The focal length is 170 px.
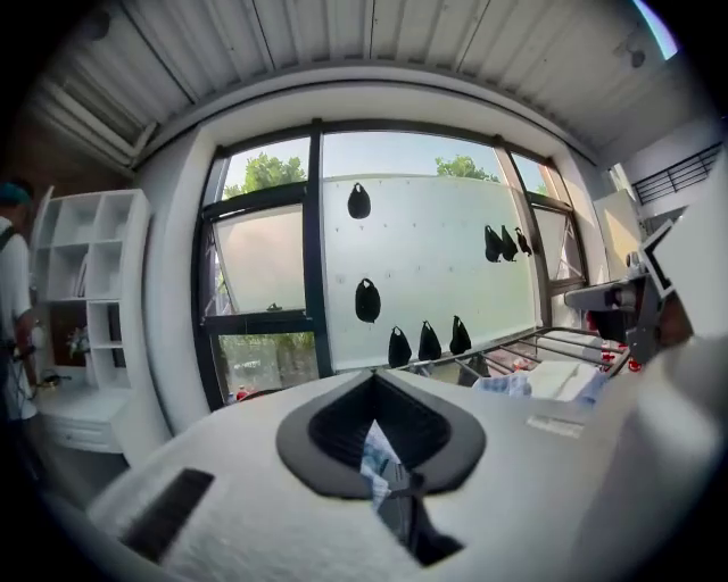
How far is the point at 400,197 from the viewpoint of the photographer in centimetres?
106.5

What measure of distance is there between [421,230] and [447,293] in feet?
1.462

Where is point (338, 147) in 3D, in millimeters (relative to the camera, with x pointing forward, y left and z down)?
(1074, 225, -1071)

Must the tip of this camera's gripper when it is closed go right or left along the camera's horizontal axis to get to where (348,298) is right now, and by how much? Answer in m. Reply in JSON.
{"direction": "left", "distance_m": 0.124}

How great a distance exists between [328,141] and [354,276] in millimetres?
1099

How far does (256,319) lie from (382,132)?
165.9 cm

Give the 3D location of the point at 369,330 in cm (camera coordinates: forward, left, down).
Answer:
(100.4, -0.6, 25.1)

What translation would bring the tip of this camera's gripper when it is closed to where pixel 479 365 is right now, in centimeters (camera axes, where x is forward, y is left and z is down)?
(45.2, -42.1, 24.6)

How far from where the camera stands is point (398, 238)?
1.047m

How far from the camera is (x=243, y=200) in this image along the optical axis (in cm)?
94.3

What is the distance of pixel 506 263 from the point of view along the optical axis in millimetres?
1077

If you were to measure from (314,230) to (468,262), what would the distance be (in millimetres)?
1004

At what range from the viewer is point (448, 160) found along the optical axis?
3.639ft

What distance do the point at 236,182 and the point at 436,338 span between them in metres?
1.857

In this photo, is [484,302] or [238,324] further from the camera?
[484,302]

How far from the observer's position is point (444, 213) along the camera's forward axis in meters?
1.073

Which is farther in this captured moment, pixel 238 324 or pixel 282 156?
pixel 282 156

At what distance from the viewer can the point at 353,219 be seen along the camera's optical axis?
1040 mm

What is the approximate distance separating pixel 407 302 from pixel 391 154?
1103 millimetres

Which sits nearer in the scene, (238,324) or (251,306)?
(238,324)

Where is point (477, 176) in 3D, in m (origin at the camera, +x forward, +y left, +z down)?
(1.113, -0.887, -0.911)

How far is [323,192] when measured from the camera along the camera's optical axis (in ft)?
3.389

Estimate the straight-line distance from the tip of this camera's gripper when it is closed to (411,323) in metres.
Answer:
0.956

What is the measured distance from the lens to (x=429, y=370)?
0.579m

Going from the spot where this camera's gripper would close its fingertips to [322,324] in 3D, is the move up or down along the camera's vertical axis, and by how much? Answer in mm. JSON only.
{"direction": "down", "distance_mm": 143}
